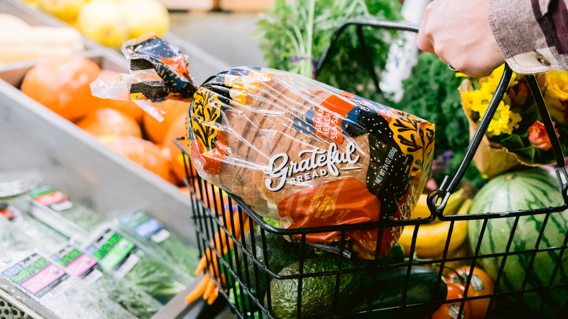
Q: At what distance from the camera does the orange fruit at (64, 85) appear, in m? A rough figure will do. Leave out the unit.
A: 0.81
Q: At what distance from the camera does the packaged salad greens at (105, 282) appear, in m? A rough figure will do. Leave out the unit.
A: 0.57
Q: At what distance from the camera does the loaf of bread at (290, 143) appear, in m? A rough figure will do. Leave out the unit.
A: 0.37
Q: Need to know how long the loaf of bread at (290, 143) is before moving on. Report lengths in m. A rough figure will do. Leave out the unit.
A: 0.31
